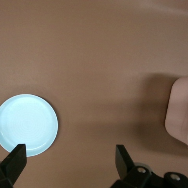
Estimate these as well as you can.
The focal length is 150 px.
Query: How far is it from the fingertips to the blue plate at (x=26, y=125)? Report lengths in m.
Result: 0.334 m.
